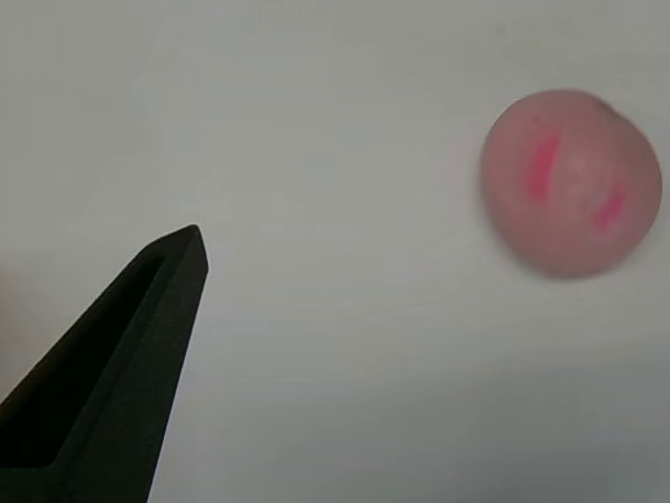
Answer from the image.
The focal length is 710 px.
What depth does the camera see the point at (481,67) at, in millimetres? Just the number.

283

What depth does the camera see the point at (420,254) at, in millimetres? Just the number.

278

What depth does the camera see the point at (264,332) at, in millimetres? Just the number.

283

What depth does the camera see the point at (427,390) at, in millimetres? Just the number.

272

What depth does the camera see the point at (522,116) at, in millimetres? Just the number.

249

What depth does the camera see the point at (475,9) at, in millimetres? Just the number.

286

